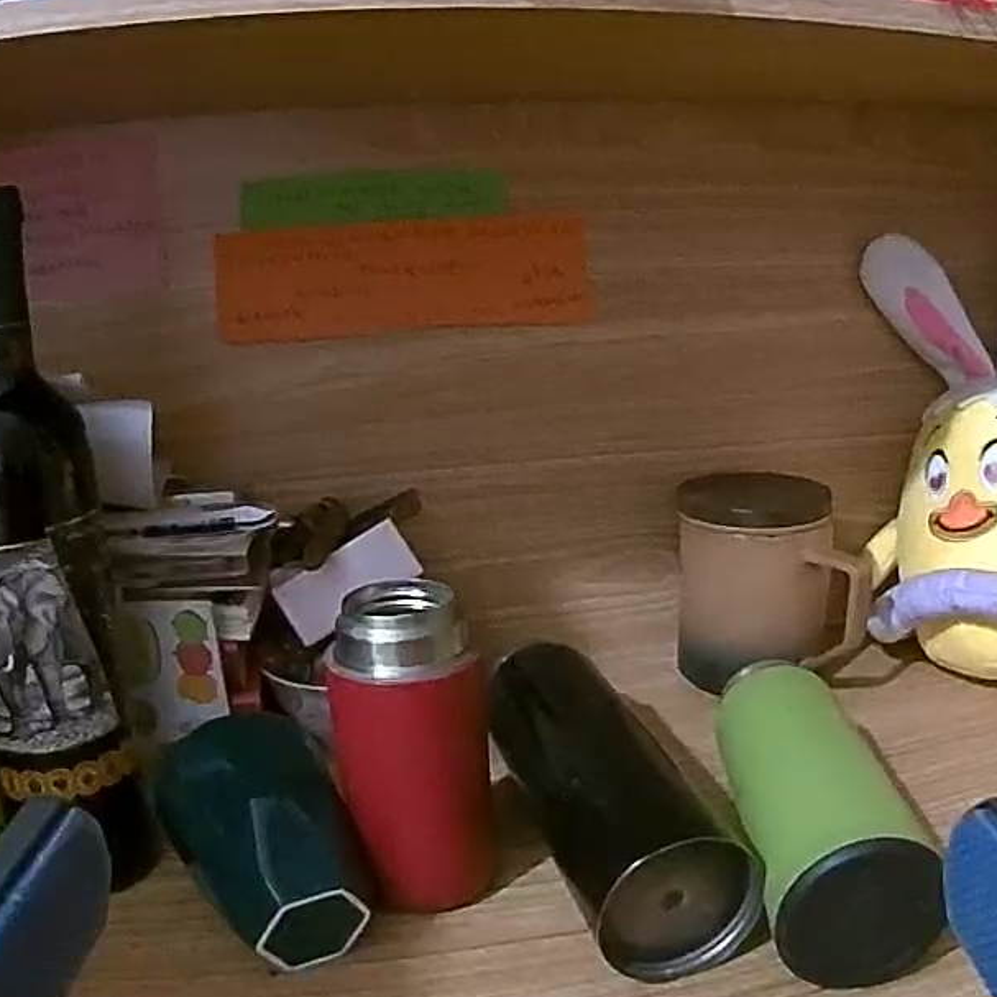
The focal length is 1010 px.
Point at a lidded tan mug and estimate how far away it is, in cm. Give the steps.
Pixel: (756, 601)
Opposite edges: (679, 583), (848, 579)
Span in the image = √((848 - 679)² + (583 - 579)²) = 169 px
Actual span ≈ 9.7 cm
Depth = focal length · actual span / span in the image = 1010 · 9.7 / 169 = 58.0 cm
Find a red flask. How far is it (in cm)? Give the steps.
Pixel: (411, 758)
Opposite edges: (333, 753), (486, 738)
Span in the image = √((486 - 333)² + (753 - 738)²) = 154 px
Actual span ≈ 5.9 cm
Depth = focal length · actual span / span in the image = 1010 · 5.9 / 154 = 38.7 cm
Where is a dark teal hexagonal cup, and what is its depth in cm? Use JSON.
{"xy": [268, 856], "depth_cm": 35.0}
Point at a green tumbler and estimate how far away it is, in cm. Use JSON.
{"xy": [827, 823], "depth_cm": 33.5}
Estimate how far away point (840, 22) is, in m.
0.344
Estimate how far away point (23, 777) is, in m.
0.373
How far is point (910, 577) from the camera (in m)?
0.574
